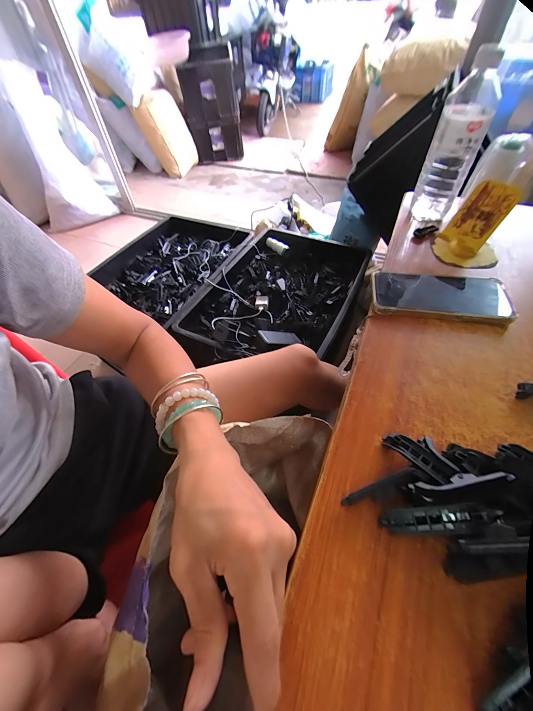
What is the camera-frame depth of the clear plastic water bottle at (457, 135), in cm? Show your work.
Edge pixels: (496, 43), (420, 226)
Physical span across the line of sight ≈ 31.0 cm
Apparent span = √((496 - 420)² + (226 - 43)²) = 198 px
Focal length ≈ 280 px
Distance = focal length · physical span / apparent span = 280 · 31.0 / 198 = 43.8 cm
